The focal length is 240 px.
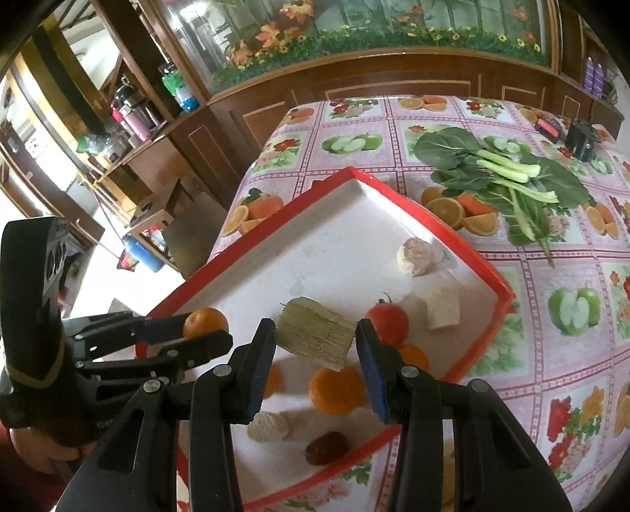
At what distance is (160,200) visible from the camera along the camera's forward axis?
41.05 inches

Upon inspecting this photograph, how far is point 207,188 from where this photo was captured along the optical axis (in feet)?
4.024

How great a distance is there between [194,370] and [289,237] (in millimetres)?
160

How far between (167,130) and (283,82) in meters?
0.604

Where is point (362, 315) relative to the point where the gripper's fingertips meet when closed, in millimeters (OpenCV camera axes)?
(37, 5, 54)

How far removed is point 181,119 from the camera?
0.909 meters

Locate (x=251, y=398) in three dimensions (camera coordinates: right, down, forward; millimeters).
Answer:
(-20, 44, 68)

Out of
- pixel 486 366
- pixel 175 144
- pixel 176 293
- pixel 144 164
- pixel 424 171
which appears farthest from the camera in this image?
pixel 144 164

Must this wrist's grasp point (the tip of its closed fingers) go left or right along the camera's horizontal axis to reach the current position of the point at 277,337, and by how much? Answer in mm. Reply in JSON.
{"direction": "left", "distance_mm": 19}

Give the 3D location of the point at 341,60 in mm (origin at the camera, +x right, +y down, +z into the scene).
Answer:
(116, -808, 713)

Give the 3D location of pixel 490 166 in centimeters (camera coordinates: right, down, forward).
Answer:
(20.1, -10.9, 20.3)

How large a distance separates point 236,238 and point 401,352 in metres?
0.208

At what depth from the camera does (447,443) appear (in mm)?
117

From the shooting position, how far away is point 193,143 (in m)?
1.013

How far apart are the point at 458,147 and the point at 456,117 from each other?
0.117 meters

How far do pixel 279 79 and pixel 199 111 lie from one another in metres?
0.416

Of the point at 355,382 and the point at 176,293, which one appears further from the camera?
the point at 176,293

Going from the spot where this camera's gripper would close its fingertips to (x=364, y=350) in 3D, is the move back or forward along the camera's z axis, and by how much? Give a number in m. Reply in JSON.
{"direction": "back", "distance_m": 0.032}

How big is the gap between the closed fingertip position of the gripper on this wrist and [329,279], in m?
0.082

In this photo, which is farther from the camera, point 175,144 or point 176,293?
point 175,144

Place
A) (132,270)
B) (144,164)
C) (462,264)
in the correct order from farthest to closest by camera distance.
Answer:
(132,270) → (144,164) → (462,264)

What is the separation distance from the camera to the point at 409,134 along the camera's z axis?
0.285 metres

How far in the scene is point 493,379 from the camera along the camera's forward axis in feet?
0.424

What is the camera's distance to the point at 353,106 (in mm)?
354

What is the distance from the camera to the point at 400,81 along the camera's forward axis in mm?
767

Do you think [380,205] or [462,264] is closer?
[462,264]

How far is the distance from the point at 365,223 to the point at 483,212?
0.421ft
